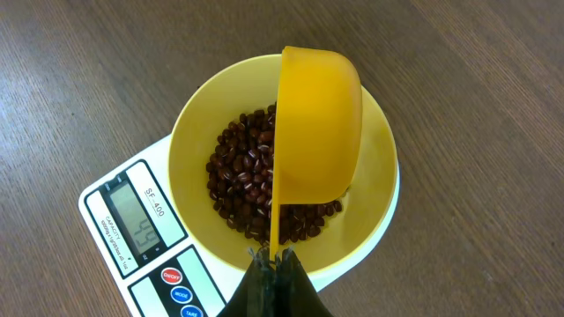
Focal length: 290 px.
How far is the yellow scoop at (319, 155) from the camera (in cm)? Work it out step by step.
Physical span ≈ 3.4 cm
Edges: (274, 152), (357, 158)
Span in the image = √((357 - 274)² + (158 - 152)²) = 83 px
Distance = focal length · physical span / span in the image = 290 · 3.4 / 83 = 11.9 cm
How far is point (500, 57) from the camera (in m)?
0.26
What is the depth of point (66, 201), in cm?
22.6
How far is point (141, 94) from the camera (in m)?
0.25
